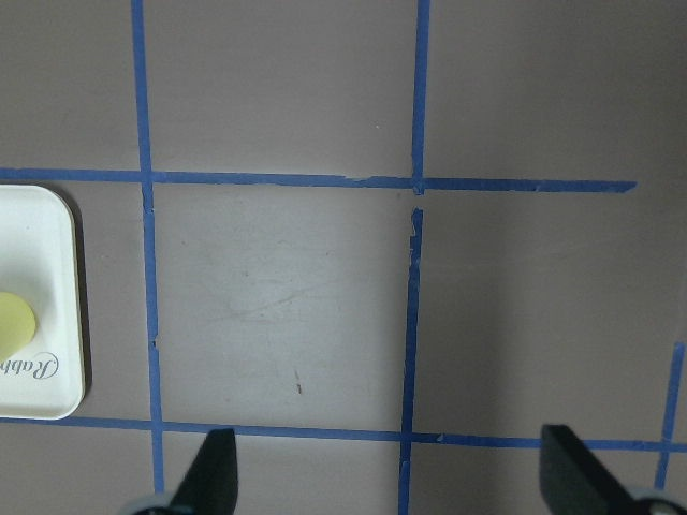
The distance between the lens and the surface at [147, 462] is 19 inches.
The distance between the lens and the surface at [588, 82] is 16 inches.
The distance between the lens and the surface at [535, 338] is 18 inches.
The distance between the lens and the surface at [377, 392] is 18 inches.
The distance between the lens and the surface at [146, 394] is 19 inches.
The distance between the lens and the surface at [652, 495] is 19 inches.
